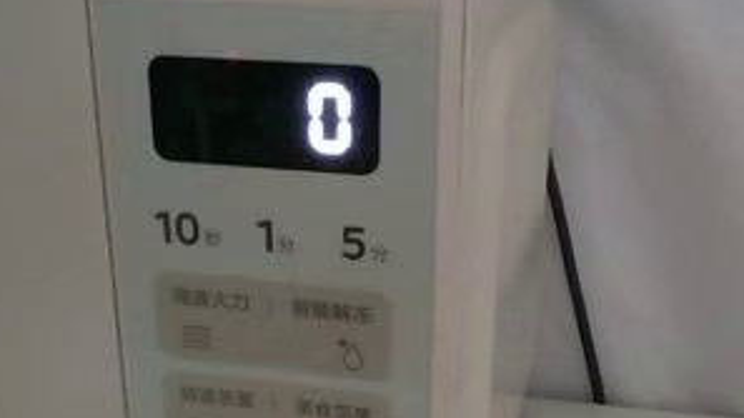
> More than 4 cm wide: is that true of the display located at (x=219, y=111)? True or false?
False
> Check the length of the display located at (x=219, y=111).
About 5.1 cm
